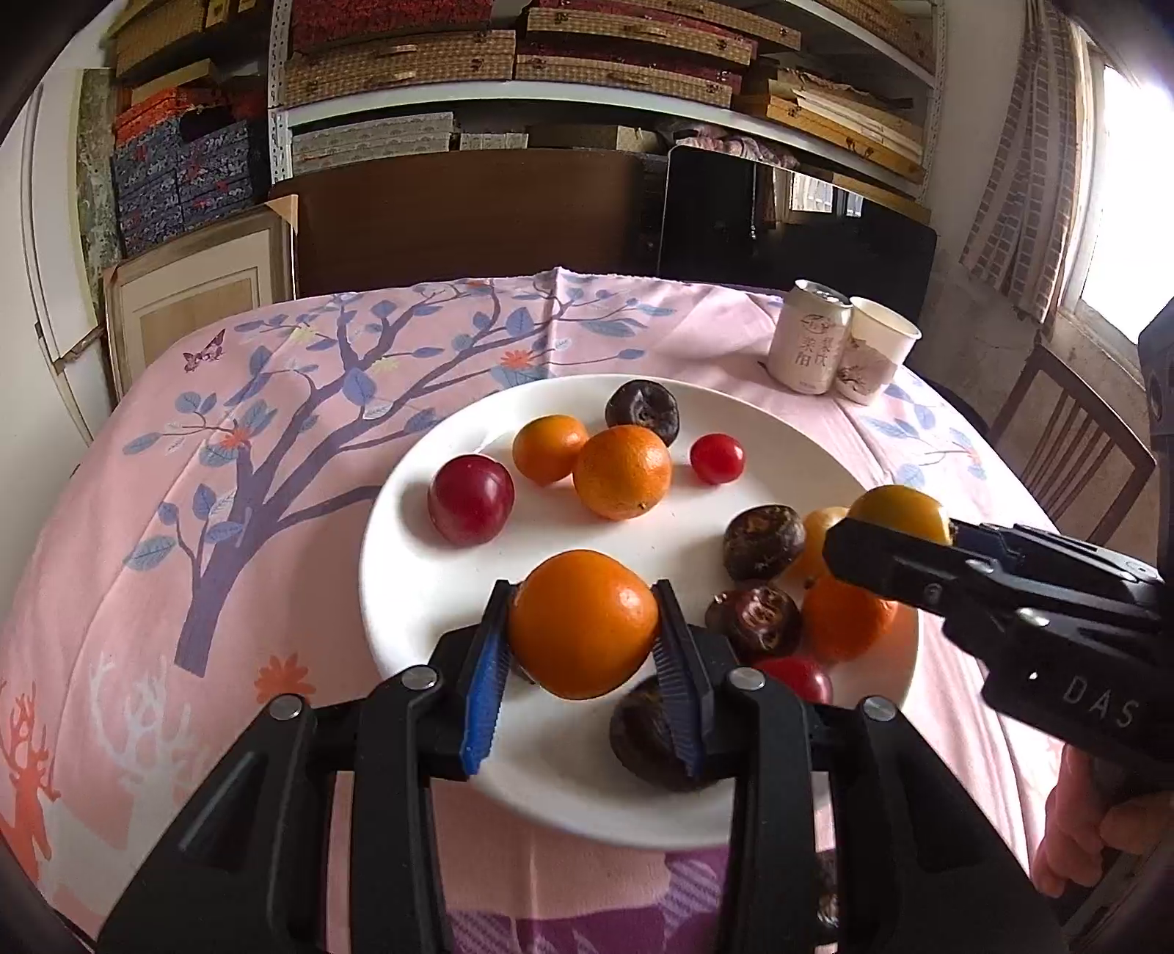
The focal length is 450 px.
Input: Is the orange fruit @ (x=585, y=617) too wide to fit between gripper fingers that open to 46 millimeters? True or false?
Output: false
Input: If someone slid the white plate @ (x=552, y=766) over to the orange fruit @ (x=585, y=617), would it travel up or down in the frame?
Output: up
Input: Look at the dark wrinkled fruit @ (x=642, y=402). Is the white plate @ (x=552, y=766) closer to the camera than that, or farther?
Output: closer
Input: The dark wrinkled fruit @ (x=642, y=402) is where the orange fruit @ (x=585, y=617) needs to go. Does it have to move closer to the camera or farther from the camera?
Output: farther
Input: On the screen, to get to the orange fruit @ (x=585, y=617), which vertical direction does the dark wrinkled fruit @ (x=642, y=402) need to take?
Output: down
